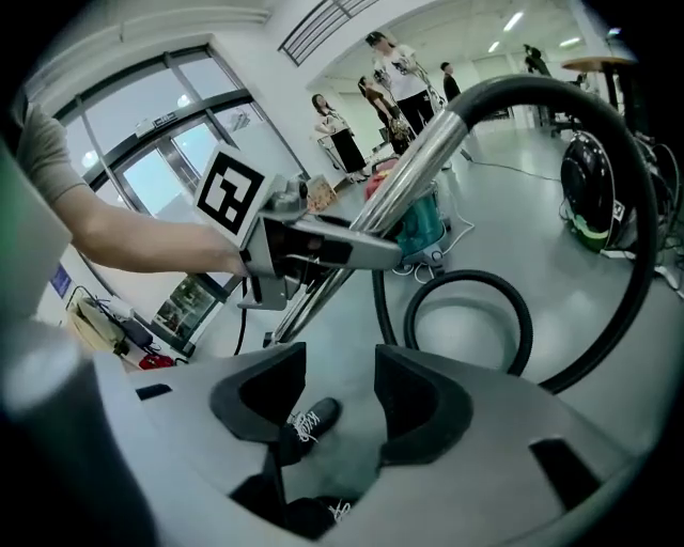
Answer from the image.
(1) Distance of pixel (x=227, y=285) from the lens?
A: 1187 millimeters
B: 2063 millimeters
Solution: B
(2) From this vantage point, how far off is pixel (x=277, y=134)?
A: 1129 millimeters
B: 1647 millimeters
C: 2404 millimeters
D: 3508 millimeters
Solution: C
(3) I'd like the distance from the camera to pixel (x=391, y=277).
A: 1591 millimeters
B: 777 millimeters
Solution: B
(4) the depth at pixel (x=459, y=233)?
A: 282 millimeters
B: 719 millimeters
C: 450 millimeters
D: 1148 millimeters
Solution: B
(5) Say which is more distant from the camera: pixel (x=410, y=254) or pixel (x=230, y=229).
A: pixel (x=230, y=229)
B: pixel (x=410, y=254)
Solution: B
(6) Please estimate how far pixel (x=333, y=299) lies from pixel (x=410, y=254).
A: 964 millimeters
B: 110 millimeters
C: 227 millimeters
D: 468 millimeters
Solution: D
(7) How far does the camera sit from pixel (x=333, y=299)?
A: 890 millimeters
B: 366 millimeters
C: 571 millimeters
D: 235 millimeters
Solution: A
